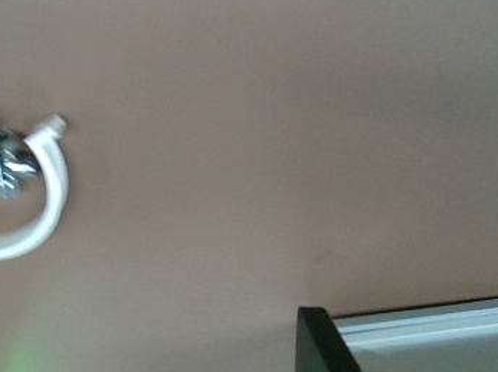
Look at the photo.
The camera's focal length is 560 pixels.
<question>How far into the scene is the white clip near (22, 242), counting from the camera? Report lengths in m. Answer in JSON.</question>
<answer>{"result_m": 0.508}</answer>
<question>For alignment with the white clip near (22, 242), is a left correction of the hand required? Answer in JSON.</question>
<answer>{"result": true}</answer>
